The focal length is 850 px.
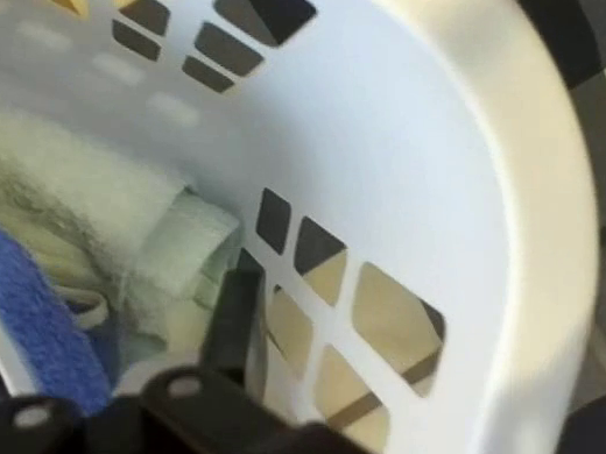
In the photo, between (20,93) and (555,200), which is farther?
(20,93)

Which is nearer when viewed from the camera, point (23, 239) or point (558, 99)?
point (558, 99)

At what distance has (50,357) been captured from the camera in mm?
275

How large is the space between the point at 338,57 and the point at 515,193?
62mm

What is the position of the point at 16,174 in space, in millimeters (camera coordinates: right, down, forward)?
(-124, -23, 375)

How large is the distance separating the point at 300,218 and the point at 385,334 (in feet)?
0.374

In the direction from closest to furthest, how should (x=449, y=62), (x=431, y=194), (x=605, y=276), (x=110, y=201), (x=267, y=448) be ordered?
(x=267, y=448), (x=449, y=62), (x=431, y=194), (x=110, y=201), (x=605, y=276)

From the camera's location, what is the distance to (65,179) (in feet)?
1.228

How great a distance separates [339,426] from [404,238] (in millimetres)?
232

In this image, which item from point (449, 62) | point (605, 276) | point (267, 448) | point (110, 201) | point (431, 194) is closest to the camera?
point (267, 448)

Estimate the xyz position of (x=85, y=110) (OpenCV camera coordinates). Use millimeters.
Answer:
(-100, -54, 398)

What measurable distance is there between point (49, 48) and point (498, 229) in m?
0.274

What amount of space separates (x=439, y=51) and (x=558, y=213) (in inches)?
1.80

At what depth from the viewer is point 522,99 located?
0.180m

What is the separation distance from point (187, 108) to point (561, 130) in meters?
0.255

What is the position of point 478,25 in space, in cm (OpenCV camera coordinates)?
(3.6, -4.2, 17.4)

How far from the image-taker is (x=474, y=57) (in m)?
0.175

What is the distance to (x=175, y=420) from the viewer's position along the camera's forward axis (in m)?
0.110

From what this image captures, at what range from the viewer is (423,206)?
0.732ft

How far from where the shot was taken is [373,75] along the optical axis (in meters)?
0.207

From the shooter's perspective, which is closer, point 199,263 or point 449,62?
point 449,62

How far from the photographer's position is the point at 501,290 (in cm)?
19.2

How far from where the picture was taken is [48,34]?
1.296 ft
